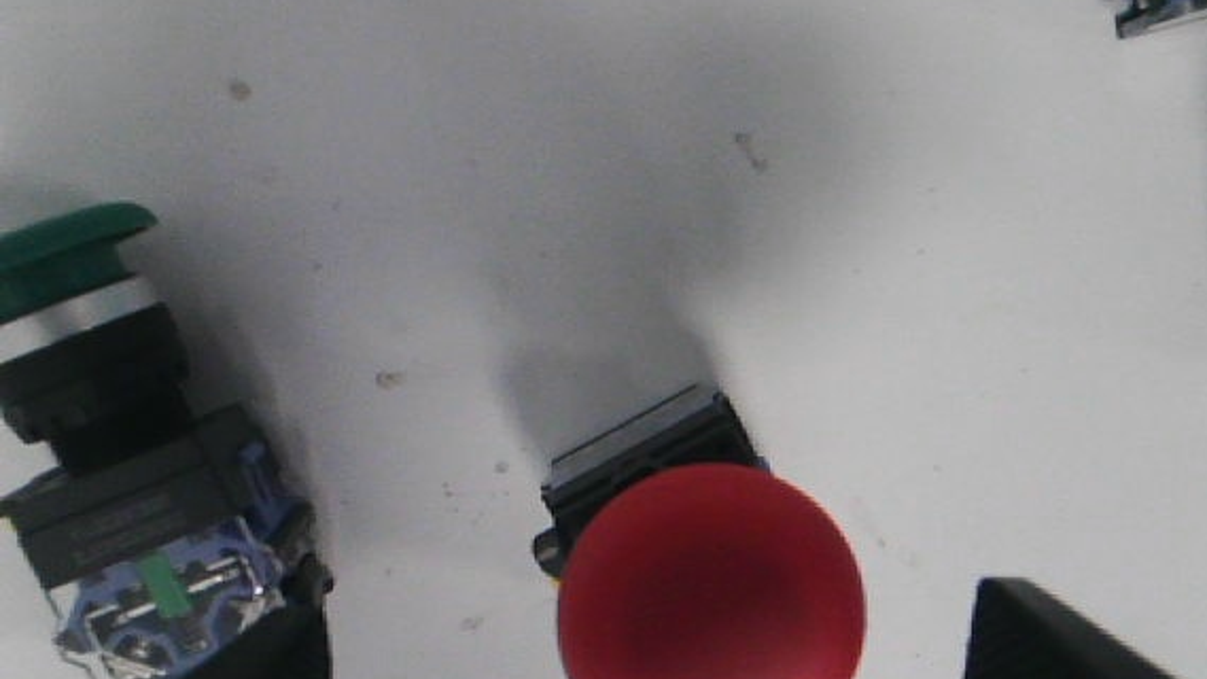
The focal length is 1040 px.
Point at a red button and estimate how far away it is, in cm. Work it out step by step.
Pixel: (713, 620)
Opposite edges: (558, 617), (864, 617)
Size in pixels = 864 - 558 = 306 px
Actual size: about 3.8 cm
Distance = focal length * actual size / size in pixels = 1040 * 3.8 / 306 = 12.9 cm
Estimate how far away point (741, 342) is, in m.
0.210
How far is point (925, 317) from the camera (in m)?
0.212
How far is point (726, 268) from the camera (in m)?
0.208
